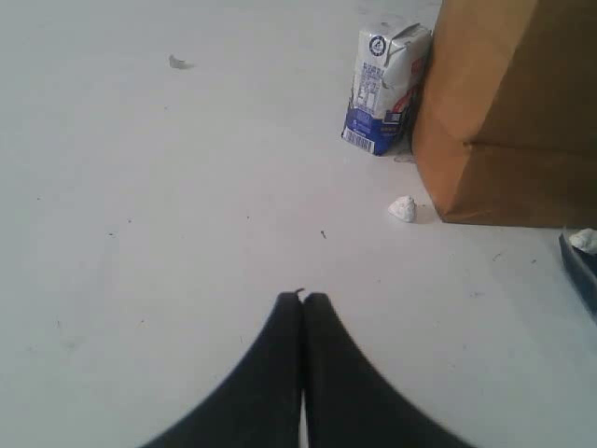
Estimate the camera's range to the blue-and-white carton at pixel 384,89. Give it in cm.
36.3 cm

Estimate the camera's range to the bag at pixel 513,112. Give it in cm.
27.2 cm

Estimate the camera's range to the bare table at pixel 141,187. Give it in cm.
34.6 cm

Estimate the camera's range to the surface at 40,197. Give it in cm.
32.8 cm

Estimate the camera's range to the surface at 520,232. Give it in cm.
34.5 cm

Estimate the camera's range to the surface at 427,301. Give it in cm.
29.0 cm

